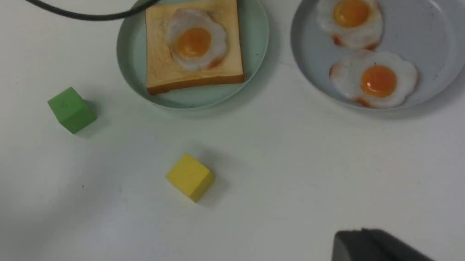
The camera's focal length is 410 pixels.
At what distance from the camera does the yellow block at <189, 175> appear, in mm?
434 millimeters

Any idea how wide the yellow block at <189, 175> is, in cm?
4.4 centimeters

